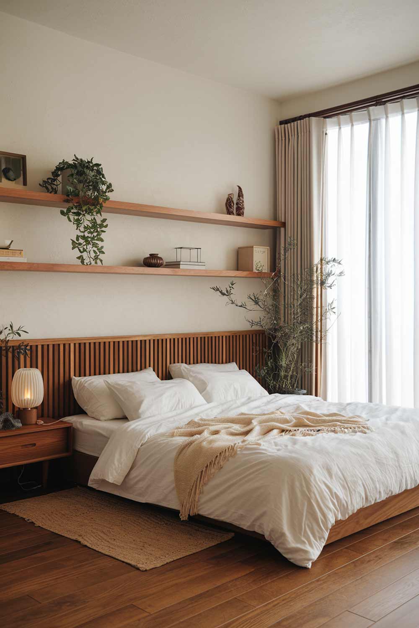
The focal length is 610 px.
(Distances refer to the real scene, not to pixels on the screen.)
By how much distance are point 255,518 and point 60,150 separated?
111 inches

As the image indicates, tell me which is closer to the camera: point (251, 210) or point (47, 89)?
point (47, 89)

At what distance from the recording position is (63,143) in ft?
14.0

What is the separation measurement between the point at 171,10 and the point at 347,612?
356cm

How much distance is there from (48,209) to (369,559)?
116 inches

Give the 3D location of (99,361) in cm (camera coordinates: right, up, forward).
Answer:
(-80, -34, 444)

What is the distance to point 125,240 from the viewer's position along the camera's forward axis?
4641 mm

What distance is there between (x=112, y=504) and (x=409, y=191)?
3.22 metres

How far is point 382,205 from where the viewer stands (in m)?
5.00

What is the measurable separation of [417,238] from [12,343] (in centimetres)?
308

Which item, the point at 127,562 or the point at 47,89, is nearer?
the point at 127,562

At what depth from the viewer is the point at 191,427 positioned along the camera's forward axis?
3613 millimetres

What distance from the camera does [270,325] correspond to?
222 inches

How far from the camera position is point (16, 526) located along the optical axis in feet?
10.9

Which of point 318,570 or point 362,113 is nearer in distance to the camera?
point 318,570

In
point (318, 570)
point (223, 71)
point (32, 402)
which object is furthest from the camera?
point (223, 71)

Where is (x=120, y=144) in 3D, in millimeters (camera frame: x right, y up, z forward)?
(-673, 1278, 4594)

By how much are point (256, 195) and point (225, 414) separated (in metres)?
2.41

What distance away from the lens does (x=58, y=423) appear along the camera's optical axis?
3.87 metres

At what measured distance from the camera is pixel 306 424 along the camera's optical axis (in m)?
3.64

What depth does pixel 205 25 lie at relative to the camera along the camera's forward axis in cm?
414

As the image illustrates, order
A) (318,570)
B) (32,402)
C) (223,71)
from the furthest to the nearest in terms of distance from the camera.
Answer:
(223,71) → (32,402) → (318,570)

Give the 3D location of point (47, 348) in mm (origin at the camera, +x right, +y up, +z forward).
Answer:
(-1107, -239, 4164)
